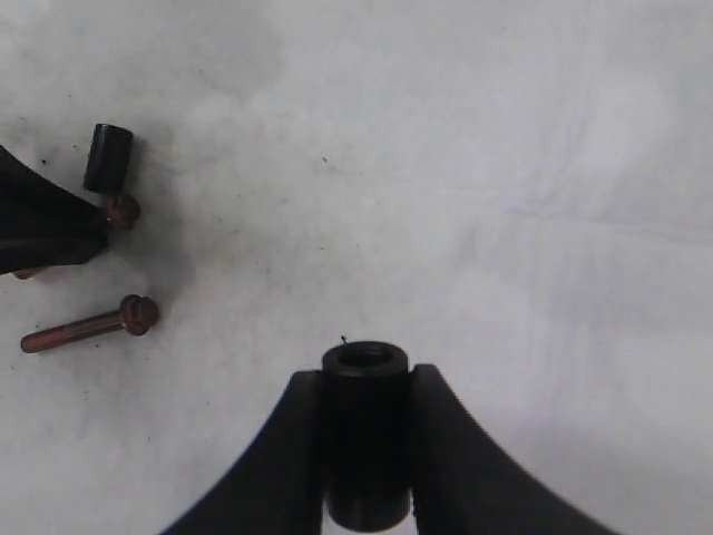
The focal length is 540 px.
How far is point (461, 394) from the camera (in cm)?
24.7
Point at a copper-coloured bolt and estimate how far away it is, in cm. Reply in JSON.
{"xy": [137, 314], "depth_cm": 25.8}
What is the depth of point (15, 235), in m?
0.214
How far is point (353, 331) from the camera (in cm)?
25.7
